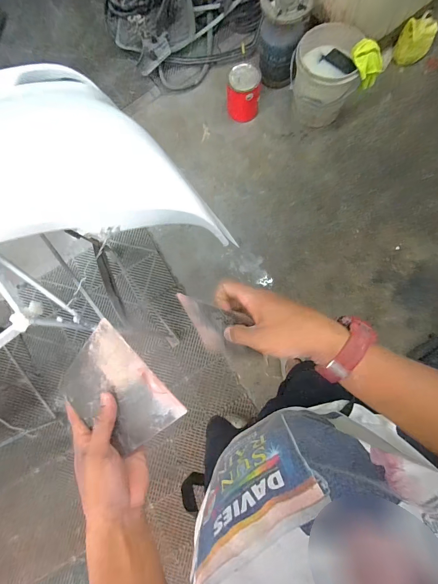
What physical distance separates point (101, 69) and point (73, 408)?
1.785 meters

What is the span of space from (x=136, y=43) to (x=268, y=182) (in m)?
0.974

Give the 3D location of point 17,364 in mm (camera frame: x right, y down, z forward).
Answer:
(-957, 343, 1431)

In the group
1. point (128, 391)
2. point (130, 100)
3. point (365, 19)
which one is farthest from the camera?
point (130, 100)

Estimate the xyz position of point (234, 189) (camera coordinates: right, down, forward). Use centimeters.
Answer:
(7.3, -49.7, 145.9)

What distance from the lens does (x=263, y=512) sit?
29.1 cm

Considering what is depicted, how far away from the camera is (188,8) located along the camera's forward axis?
58.12 inches

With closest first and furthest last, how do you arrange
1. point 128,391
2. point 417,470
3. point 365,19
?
point 417,470 → point 128,391 → point 365,19

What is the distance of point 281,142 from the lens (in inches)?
60.52

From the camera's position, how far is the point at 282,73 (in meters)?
1.410

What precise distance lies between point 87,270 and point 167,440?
896 millimetres

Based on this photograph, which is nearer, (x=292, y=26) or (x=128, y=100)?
(x=292, y=26)

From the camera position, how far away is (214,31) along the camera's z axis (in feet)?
5.024

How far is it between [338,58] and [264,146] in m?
0.457

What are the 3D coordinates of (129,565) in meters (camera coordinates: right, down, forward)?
(-0.092, 0.280, 0.309)

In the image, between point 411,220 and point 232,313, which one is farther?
point 411,220

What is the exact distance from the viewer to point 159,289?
144.3 cm

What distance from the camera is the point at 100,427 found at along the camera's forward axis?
0.325 m

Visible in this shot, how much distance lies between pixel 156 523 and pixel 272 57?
2100 millimetres

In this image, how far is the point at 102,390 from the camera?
1.165 feet

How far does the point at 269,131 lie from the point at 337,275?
0.797 m

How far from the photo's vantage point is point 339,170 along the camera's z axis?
1467 millimetres

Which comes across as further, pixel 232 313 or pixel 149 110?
pixel 149 110
